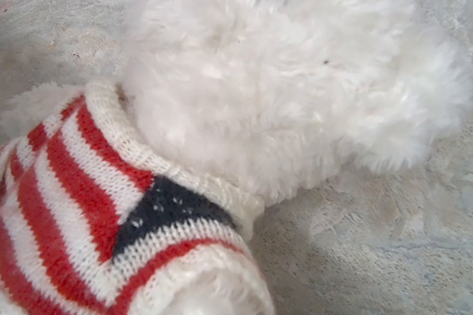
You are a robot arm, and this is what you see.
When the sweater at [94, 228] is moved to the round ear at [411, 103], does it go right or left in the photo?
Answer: right
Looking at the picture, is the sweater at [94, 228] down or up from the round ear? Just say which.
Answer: down
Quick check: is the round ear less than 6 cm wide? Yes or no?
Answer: yes
